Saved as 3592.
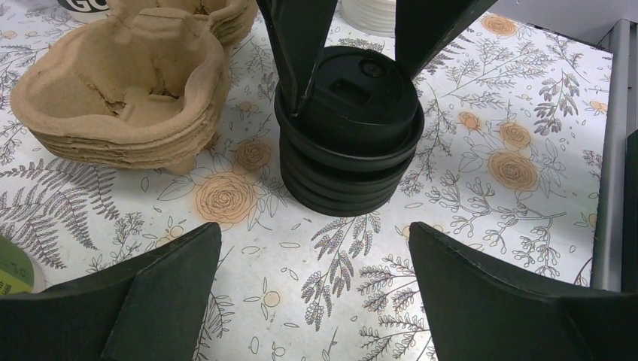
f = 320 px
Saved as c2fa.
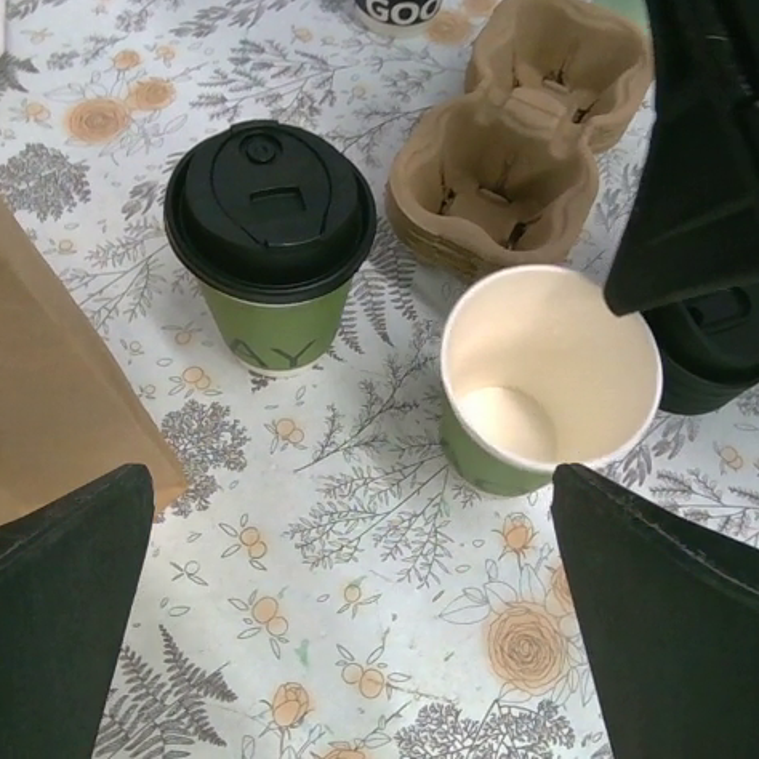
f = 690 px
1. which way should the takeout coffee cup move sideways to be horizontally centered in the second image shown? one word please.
left
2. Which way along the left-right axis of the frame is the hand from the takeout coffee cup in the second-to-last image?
right
